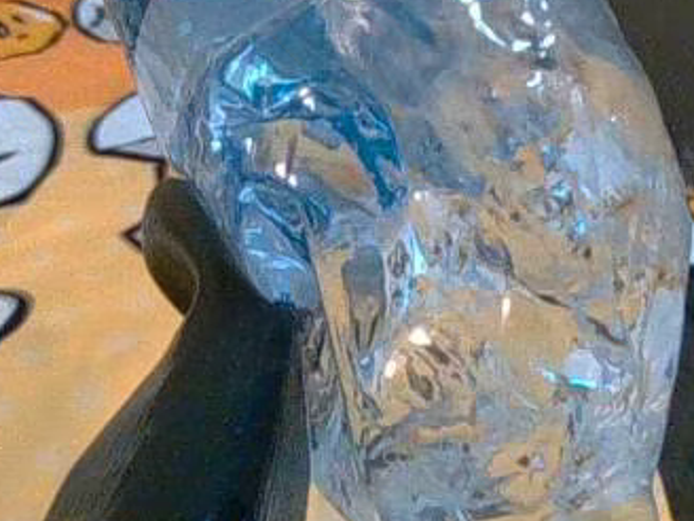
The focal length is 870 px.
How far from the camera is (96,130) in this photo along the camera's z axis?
490 mm

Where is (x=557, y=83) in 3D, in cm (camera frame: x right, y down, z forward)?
(2.3, -2.0, 9.3)

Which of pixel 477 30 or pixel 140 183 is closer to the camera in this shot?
pixel 477 30

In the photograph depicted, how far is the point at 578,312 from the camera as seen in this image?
0.295 feet

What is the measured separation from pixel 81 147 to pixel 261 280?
1.317ft

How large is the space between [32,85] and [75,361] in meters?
0.266

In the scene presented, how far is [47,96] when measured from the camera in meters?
0.523

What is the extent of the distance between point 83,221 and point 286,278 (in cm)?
33.5

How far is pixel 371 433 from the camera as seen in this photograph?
0.094m

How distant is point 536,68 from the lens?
3.67 inches

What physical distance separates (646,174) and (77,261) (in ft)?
1.067

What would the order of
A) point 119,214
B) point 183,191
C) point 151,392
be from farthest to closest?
point 119,214, point 183,191, point 151,392

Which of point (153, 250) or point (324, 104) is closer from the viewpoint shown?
point (324, 104)

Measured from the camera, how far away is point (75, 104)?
51.4 centimetres

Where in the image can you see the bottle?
(430, 227)

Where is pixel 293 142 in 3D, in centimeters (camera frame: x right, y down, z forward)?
(-0.6, -1.3, 9.6)

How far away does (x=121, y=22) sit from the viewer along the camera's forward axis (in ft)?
0.363

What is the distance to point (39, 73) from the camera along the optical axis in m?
0.550
